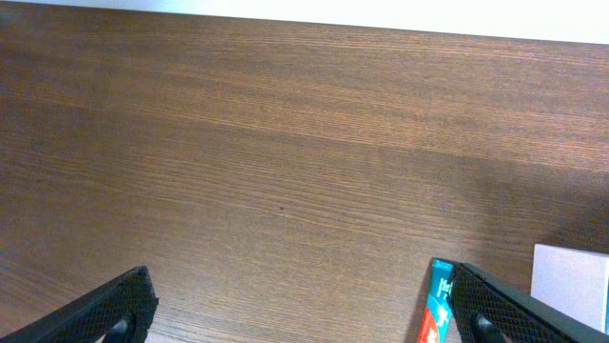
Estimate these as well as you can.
Would you say the toothpaste tube is left or right of the gripper?
right
How far ahead along the tool axis is the toothpaste tube from the TCP?
about 15.4 cm
wrist cam: the toothpaste tube above or below the jaws' center line, how far
down: 20.2 cm
